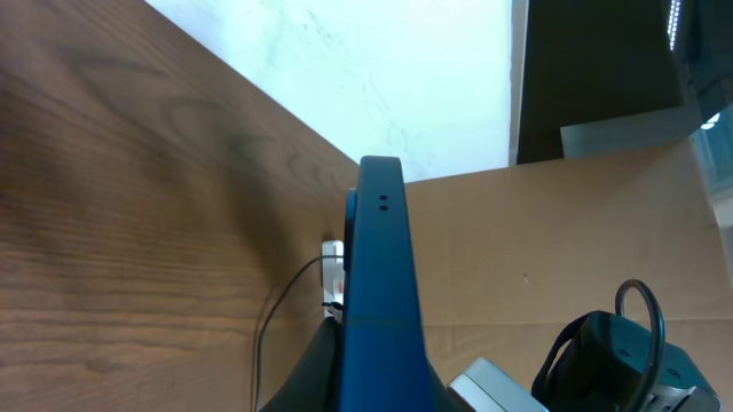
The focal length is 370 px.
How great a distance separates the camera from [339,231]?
0.766 meters

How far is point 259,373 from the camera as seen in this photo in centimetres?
47.3

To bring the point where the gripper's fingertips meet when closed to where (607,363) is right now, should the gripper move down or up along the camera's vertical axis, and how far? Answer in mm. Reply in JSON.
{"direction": "down", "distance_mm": 52}

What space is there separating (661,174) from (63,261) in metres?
1.107

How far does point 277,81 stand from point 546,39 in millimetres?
433

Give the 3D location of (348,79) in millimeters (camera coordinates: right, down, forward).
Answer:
(-30, -186, 546)

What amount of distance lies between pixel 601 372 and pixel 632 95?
84.1 cm

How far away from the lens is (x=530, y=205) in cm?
96.8

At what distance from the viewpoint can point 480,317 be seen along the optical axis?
97.3 cm

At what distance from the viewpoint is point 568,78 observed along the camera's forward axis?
2.365 ft

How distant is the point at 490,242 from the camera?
992 millimetres

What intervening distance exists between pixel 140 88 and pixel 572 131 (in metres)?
0.962

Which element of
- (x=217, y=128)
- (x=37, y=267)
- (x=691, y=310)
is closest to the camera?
(x=37, y=267)

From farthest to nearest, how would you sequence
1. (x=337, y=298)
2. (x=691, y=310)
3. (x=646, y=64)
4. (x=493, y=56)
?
(x=691, y=310), (x=646, y=64), (x=337, y=298), (x=493, y=56)

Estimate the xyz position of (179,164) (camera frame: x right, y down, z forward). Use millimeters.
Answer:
(-201, -44, 392)

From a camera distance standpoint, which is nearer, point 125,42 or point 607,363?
point 607,363

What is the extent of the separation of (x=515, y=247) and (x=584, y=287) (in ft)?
0.593

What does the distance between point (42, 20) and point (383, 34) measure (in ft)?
1.063

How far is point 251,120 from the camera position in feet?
1.717

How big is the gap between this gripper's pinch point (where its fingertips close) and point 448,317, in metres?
0.970

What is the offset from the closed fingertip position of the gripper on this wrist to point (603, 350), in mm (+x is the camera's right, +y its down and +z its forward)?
(131, 47, 110)

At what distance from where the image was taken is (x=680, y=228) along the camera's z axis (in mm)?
845

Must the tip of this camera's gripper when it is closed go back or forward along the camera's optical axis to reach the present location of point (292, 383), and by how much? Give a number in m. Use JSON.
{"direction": "back", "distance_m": 0.032}

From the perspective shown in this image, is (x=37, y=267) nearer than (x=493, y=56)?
Yes

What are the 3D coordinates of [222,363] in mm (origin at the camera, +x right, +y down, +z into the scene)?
(-165, 177, 416)

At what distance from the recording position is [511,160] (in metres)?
0.963

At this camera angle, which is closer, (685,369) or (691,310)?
(685,369)
